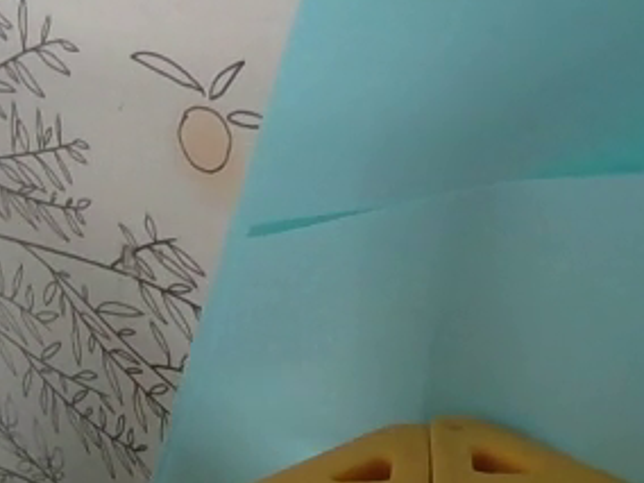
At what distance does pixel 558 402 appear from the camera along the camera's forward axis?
0.08 m

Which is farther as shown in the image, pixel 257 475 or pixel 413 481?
pixel 257 475

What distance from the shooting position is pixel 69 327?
136 millimetres

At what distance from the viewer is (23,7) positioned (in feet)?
0.39

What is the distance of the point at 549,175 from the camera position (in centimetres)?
7.7

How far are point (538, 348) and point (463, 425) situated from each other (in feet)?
0.04

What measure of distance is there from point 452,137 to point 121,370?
0.224 ft

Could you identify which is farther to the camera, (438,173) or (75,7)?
(75,7)

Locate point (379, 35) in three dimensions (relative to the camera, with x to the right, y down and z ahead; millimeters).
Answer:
(5, -20, 83)

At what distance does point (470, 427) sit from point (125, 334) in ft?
0.18

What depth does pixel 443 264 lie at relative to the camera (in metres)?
0.09

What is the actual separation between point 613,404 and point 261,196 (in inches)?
1.72

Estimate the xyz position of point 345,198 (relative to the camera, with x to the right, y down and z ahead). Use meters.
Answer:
(0.003, -0.005, 0.093)

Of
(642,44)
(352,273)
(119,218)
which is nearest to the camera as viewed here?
(642,44)

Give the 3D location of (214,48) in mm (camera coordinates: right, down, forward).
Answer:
(-12, -21, 98)

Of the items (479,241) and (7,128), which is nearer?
(479,241)

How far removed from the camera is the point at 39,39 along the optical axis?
11.8 cm

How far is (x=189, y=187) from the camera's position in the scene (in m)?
0.11

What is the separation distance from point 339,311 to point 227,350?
20 millimetres

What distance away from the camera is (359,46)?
0.280 ft

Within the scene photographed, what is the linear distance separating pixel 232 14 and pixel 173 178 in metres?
0.02

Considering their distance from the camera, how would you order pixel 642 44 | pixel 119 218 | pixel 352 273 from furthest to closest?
1. pixel 119 218
2. pixel 352 273
3. pixel 642 44

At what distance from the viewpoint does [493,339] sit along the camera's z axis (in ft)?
0.28
